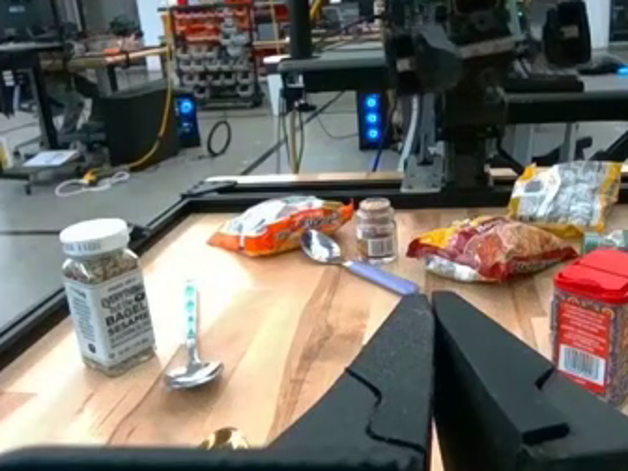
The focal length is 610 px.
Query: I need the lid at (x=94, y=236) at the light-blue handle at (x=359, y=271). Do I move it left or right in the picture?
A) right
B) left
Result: A) right
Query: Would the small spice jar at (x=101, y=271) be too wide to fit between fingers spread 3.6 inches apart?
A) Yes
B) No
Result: B) No
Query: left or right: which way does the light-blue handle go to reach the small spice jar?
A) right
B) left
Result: B) left
